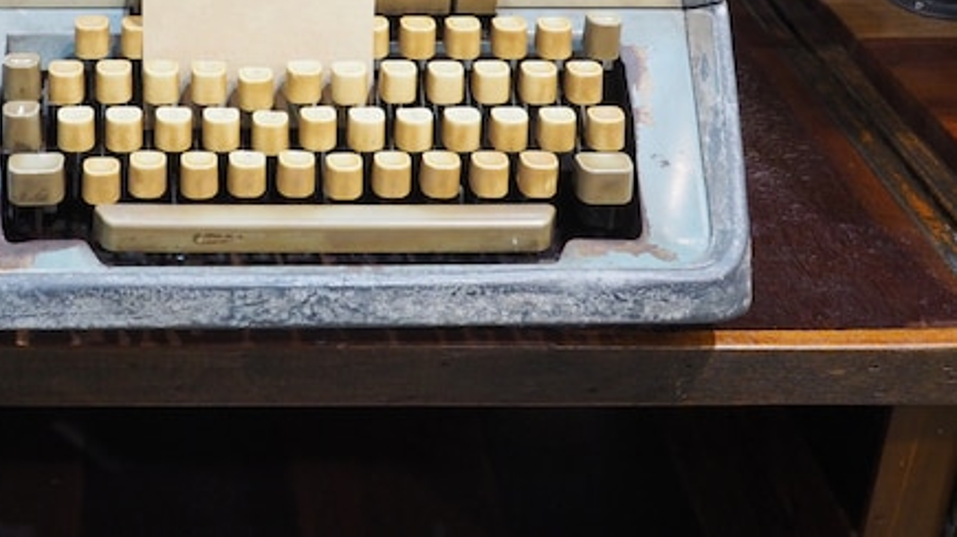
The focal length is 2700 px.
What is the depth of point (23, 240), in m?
1.068
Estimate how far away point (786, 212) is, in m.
1.185
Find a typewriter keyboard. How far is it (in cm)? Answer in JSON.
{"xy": [306, 146], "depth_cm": 107.7}
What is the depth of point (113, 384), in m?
1.089
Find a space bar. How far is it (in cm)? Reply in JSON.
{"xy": [324, 229], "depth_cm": 106.0}
